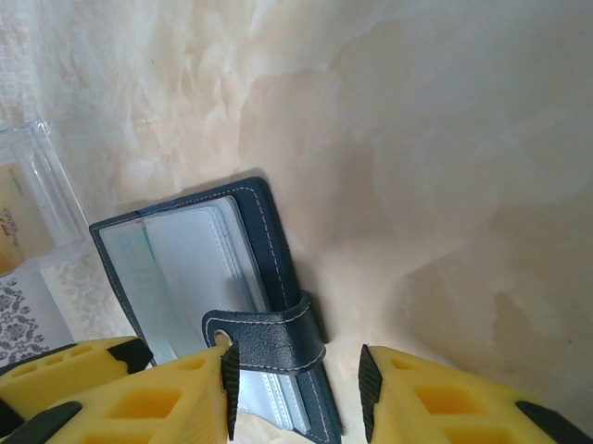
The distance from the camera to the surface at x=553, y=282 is 68 mm.
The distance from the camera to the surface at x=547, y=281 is 69 mm.
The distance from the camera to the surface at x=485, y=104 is 66 mm.
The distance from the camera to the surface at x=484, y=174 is 70 mm.
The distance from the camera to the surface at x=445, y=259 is 82 mm.
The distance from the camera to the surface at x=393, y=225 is 89 mm.
